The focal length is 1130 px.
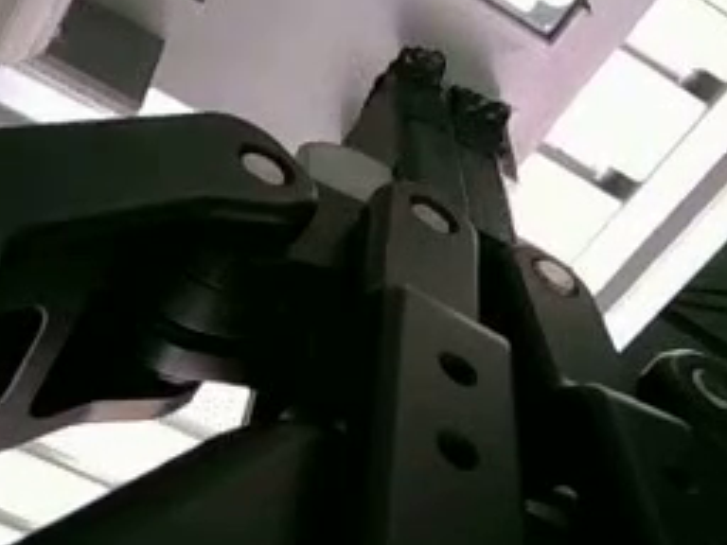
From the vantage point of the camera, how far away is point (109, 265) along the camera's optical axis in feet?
0.336

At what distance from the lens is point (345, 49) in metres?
0.315

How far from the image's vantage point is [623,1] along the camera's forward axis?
1.007 ft

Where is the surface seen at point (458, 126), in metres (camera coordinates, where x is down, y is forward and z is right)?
(-0.020, 0.157, 0.013)

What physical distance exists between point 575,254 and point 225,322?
0.265 metres

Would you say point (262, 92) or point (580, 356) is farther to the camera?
point (262, 92)

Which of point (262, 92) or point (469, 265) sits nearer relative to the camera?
point (469, 265)

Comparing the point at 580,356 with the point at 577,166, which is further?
the point at 577,166

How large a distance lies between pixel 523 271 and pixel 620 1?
0.666ft

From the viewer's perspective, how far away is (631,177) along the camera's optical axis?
1.141 feet

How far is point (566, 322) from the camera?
0.120 metres

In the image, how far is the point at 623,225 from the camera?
14.05 inches

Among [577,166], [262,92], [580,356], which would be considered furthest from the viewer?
[577,166]

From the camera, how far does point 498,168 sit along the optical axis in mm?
151

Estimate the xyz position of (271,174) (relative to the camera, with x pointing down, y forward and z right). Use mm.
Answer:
(-10, 115, -9)

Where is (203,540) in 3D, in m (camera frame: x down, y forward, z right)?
(0.018, 0.075, -0.011)

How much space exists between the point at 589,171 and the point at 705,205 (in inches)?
1.54

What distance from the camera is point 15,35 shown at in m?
0.164

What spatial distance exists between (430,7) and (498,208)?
179 mm

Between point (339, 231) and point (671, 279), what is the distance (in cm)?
26.8

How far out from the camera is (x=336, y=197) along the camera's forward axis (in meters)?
0.129

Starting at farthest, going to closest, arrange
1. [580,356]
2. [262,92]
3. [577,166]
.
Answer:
1. [577,166]
2. [262,92]
3. [580,356]
